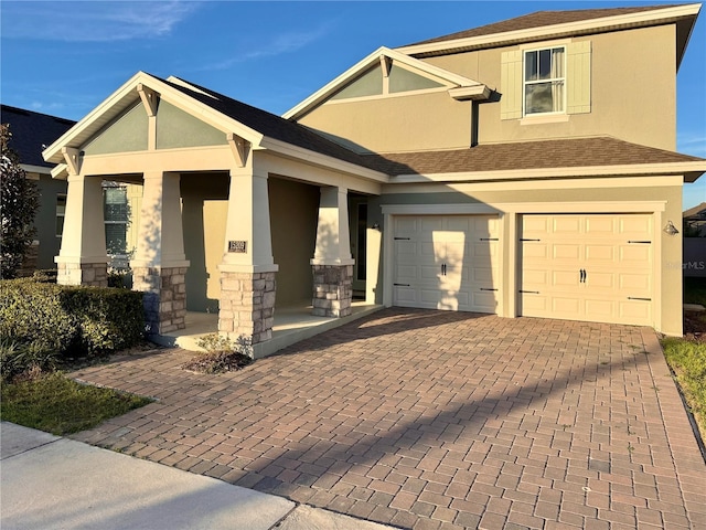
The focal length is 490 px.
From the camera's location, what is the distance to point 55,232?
1366cm

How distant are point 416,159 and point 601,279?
516cm

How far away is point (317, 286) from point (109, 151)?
179 inches

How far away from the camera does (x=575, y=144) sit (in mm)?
11258

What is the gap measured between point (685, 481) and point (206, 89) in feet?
31.6

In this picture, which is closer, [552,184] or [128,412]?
[128,412]

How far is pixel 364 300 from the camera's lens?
12805 mm

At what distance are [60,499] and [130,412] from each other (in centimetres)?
173

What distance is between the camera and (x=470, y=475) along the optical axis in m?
3.93

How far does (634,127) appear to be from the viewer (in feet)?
36.3

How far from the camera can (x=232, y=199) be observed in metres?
7.50

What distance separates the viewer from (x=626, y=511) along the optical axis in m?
3.41

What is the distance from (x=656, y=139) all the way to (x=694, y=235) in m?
17.0

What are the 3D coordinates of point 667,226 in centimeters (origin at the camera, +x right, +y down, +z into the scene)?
(614, -74, 949)

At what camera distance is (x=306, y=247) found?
12477 millimetres

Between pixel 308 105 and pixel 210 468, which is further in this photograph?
pixel 308 105

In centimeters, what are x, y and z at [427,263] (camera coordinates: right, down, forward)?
(181, -4, 1184)

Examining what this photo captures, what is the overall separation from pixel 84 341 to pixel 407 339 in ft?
17.1

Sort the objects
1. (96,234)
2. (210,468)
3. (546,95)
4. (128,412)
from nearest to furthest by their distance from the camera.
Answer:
(210,468) < (128,412) < (96,234) < (546,95)

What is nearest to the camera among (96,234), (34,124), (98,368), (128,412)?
(128,412)

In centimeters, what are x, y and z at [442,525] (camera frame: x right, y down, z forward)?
(60, 174, 325)

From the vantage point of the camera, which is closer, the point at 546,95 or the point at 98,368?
the point at 98,368

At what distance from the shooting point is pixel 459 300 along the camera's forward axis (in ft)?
38.0
